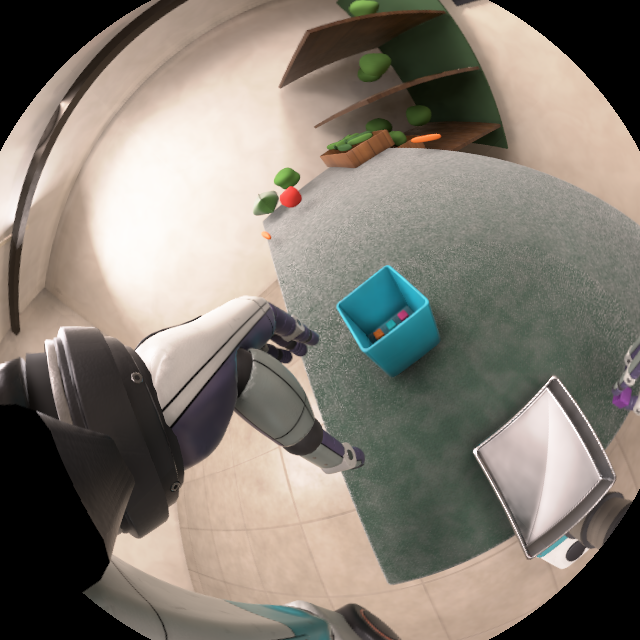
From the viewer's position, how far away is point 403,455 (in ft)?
1.04

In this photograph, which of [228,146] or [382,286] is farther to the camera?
[228,146]

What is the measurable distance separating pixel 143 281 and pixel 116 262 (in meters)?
0.47

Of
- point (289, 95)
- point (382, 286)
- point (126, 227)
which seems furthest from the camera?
point (126, 227)

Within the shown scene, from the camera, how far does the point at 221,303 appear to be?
2.69 m

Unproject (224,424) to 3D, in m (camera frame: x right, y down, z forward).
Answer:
(-0.032, 0.035, 0.062)

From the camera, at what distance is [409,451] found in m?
0.32

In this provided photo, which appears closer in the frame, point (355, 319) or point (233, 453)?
point (355, 319)

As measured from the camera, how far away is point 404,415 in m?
0.36

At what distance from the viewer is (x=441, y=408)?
12.76 inches

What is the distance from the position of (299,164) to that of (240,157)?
63.1cm

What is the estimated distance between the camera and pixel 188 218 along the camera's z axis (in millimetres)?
1893

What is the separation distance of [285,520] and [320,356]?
1.35 meters

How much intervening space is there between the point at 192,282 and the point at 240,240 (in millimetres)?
816

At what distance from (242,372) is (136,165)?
2762mm

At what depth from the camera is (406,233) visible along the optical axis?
605 mm

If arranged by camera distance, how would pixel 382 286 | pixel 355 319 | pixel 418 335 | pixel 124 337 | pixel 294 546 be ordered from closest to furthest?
pixel 418 335
pixel 382 286
pixel 355 319
pixel 294 546
pixel 124 337

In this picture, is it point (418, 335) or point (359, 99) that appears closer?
point (418, 335)

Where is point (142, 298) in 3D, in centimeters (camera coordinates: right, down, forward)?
(-235.7, -28.6, 221.6)

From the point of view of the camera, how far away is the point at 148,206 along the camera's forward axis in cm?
161.6

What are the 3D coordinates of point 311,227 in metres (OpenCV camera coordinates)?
(-0.043, -0.465, 1.029)

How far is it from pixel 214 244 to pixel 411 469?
258.9cm

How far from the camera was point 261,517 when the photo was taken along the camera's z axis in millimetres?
1104
